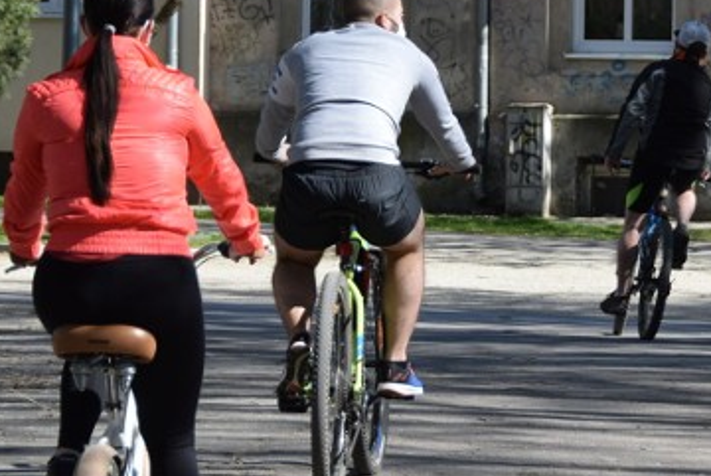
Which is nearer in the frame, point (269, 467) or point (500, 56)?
point (269, 467)

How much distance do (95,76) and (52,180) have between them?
27 centimetres

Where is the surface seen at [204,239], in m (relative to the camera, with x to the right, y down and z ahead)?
(-1.38, 0.02, 24.93)

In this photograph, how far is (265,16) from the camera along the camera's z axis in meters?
31.4

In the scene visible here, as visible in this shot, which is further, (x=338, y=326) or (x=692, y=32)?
(x=692, y=32)

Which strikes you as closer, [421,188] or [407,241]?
[407,241]

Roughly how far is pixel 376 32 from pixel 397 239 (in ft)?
2.33

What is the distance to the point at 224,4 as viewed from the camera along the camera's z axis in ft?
104

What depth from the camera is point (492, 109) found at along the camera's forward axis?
3043 cm

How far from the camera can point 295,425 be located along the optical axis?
10659 mm

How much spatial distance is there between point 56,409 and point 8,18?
1963 centimetres

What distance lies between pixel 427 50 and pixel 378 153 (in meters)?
21.7

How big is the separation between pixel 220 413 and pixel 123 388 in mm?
4963

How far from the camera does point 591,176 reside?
30.1m

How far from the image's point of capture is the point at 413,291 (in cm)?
918

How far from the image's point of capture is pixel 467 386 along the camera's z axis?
39.9 ft

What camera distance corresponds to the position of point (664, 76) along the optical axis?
49.6ft

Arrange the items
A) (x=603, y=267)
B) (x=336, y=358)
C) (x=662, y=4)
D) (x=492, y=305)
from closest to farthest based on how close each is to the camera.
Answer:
(x=336, y=358) → (x=492, y=305) → (x=603, y=267) → (x=662, y=4)

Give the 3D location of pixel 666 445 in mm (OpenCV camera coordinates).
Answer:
(1169, 781, 10179)

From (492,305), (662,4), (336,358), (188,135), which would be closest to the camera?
(188,135)

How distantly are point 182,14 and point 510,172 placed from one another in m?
4.44

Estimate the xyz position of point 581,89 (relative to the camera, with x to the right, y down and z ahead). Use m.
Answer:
(2.54, -1.66, 30.33)

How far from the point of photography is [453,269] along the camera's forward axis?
22664 millimetres
